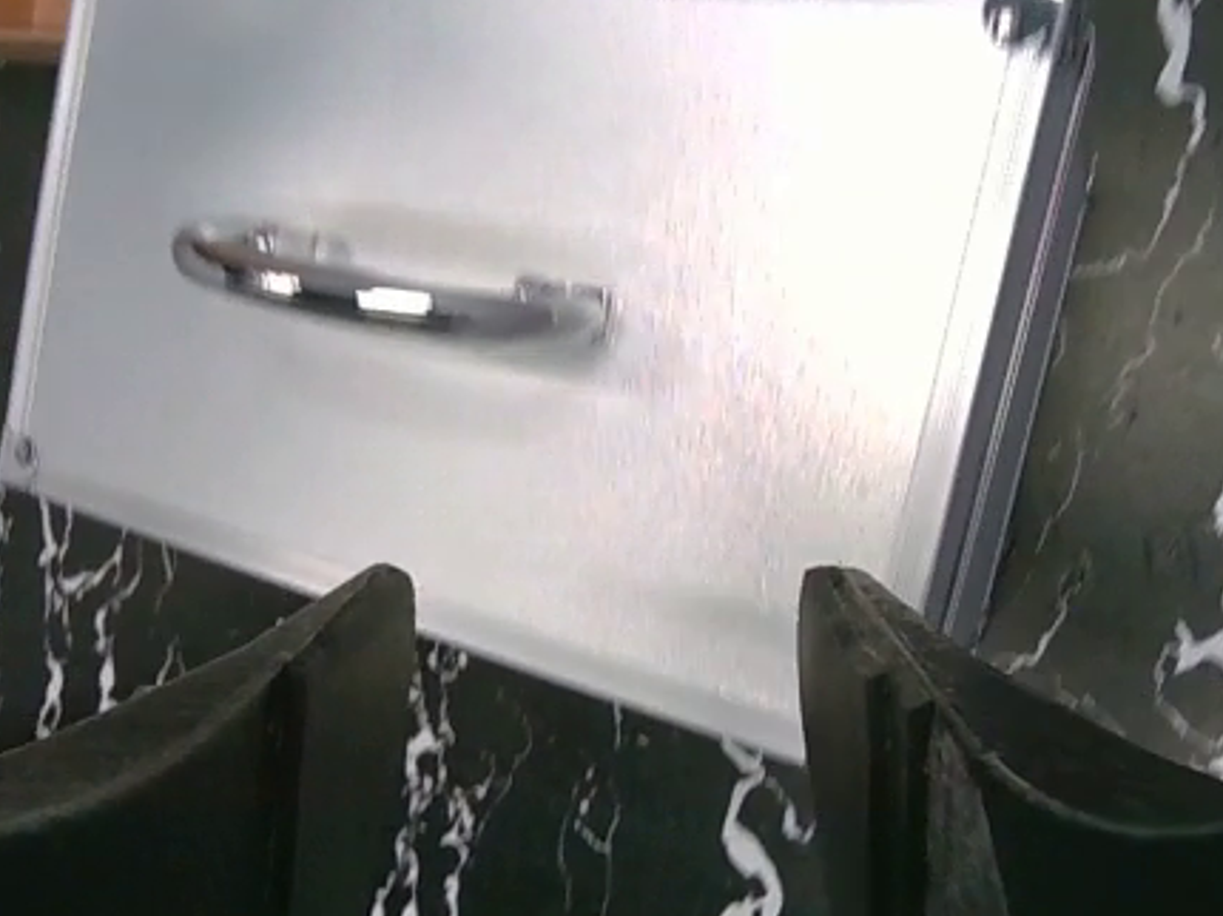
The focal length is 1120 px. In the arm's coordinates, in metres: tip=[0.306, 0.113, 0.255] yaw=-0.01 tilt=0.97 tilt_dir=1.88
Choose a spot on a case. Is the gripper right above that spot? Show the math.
Case: pixel (595, 283)
Where the gripper would land: (775, 552)
Error right in the picture ≈ -0.039 m
Error up in the picture ≈ 0.056 m
Picture right, in the arm's axes = (cos(yaw), sin(yaw)) = (cos(-0.01), sin(-0.01)) = (1.000, -0.010)
Picture up, in the arm's axes = (-sin(yaw), cos(yaw)) = (0.010, 1.000)
Move = error right * picture right + error up * picture up = -0.039 * (1.000, -0.010) + 0.056 * (0.010, 1.000) = (-0.038, 0.056) m
New position = tip + move = (0.306, 0.113) + (-0.038, 0.056) = (0.268, 0.169) m
Length of the move = sqrt((-0.038)^2 + 0.056^2) = 0.068 m
Lined up (within 0.02 m)? 0.068 >= 0.02, so no
